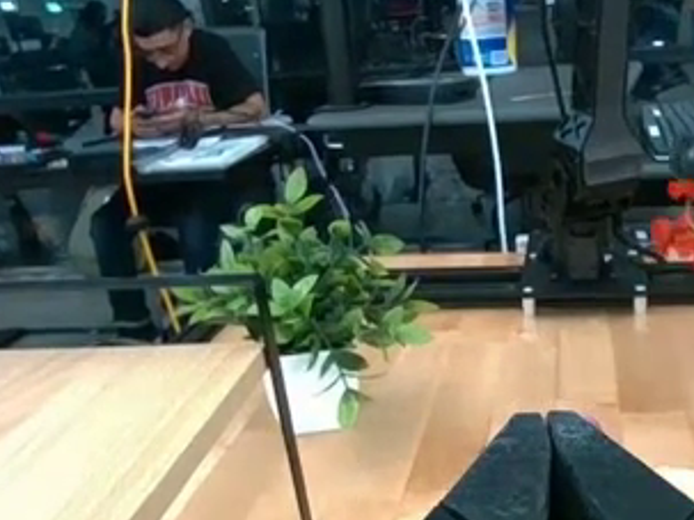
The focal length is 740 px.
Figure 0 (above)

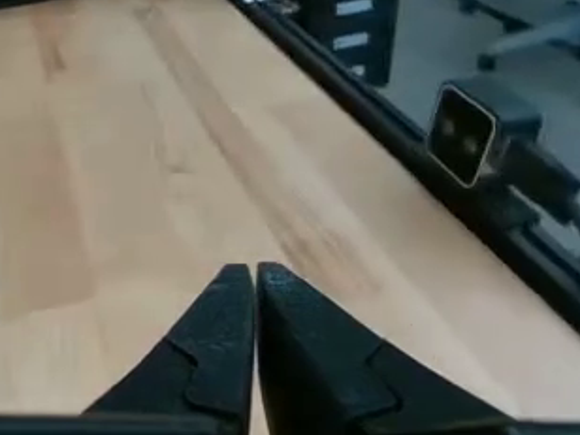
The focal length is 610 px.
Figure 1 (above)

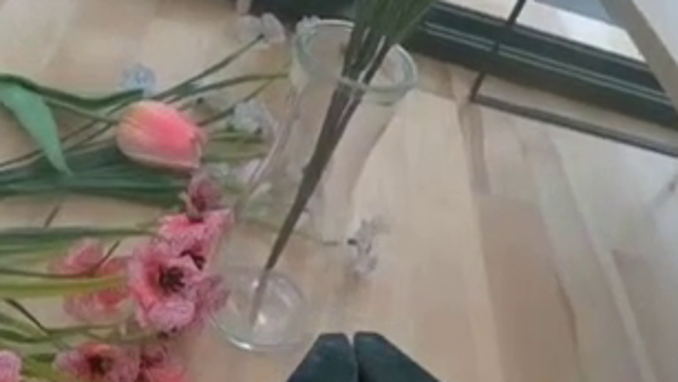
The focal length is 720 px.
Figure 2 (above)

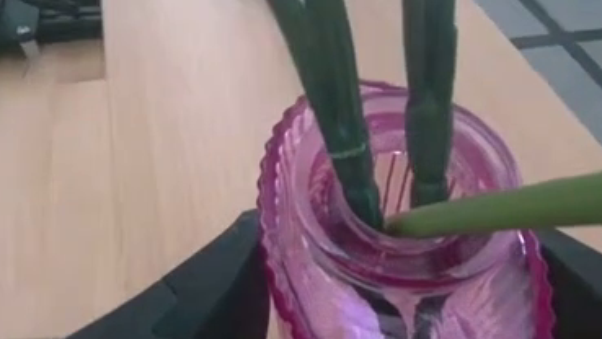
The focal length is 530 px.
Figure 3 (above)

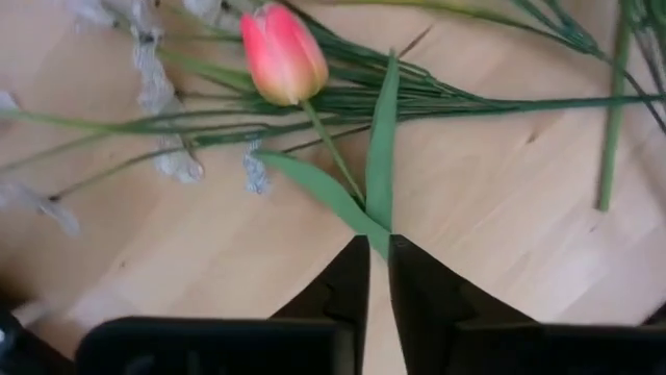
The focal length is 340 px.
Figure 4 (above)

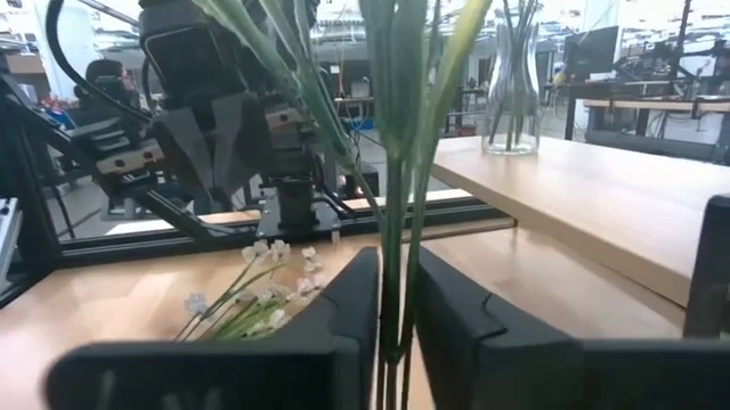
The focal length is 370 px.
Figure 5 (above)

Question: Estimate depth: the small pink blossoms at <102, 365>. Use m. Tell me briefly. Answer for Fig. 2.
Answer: 0.28m.

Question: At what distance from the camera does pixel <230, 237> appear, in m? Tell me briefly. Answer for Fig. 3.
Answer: Looks like 0.09m.

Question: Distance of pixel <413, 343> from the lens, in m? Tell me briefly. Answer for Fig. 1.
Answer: Estimated at 0.27m.

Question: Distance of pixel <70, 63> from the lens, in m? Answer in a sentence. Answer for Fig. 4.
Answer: The camera is 0.19m from pixel <70, 63>.

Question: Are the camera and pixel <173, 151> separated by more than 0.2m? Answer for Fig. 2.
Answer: Yes.

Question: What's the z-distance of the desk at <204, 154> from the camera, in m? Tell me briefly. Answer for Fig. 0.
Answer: 2.19m or so.

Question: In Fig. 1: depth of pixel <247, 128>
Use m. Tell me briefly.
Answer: About 0.41m from the camera.

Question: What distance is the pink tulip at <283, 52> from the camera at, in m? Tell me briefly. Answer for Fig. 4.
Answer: 0.15m from the camera.

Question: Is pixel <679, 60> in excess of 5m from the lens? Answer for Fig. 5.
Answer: No.

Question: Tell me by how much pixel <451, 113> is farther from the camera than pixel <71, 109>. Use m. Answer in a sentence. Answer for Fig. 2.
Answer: Pixel <451, 113> is 0.15m farther back.

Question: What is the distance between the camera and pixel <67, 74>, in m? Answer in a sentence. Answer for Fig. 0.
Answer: The depth is 3.69m.

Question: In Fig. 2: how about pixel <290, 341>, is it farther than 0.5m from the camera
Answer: No.

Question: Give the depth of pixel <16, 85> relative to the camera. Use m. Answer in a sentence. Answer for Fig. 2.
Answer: I'd estimate 0.40m.

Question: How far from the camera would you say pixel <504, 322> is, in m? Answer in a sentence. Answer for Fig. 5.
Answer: It's about 0.06m away.

